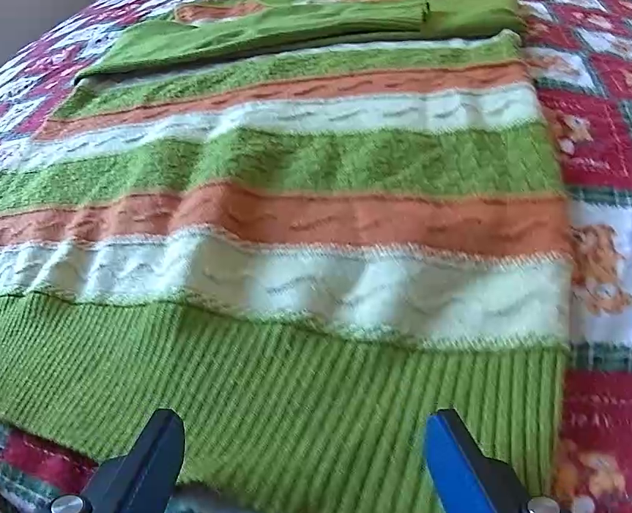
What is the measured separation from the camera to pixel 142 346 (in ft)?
0.596

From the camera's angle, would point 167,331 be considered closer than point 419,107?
Yes

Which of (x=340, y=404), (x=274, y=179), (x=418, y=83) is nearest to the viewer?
(x=340, y=404)

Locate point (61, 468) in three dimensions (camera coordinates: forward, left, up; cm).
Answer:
(15.2, 10.7, -8.7)

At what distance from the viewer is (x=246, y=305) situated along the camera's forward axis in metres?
0.185

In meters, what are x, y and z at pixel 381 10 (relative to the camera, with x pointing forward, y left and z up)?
(0.360, -0.059, 0.222)

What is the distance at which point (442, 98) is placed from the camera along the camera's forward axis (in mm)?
252

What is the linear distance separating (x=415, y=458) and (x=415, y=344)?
1.73 inches

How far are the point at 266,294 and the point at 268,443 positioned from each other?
0.211ft

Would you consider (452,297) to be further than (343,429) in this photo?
Yes

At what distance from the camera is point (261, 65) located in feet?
1.085

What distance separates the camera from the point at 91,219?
0.251m

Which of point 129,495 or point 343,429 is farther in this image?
point 343,429

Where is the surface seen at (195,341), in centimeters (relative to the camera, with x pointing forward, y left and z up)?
(17.7, 4.9, -3.4)

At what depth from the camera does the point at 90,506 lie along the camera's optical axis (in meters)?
0.066

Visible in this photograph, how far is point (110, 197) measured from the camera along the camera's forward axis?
262mm

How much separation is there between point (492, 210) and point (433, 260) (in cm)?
3.9

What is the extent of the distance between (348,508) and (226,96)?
27.6 centimetres

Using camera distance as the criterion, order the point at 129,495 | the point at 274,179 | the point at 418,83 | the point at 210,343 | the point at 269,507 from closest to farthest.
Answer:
the point at 129,495 < the point at 269,507 < the point at 210,343 < the point at 274,179 < the point at 418,83

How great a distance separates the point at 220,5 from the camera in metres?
0.506

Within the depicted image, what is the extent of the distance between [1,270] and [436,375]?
0.868 feet

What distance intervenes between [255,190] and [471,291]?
118mm

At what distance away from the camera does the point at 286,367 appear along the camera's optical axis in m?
0.166
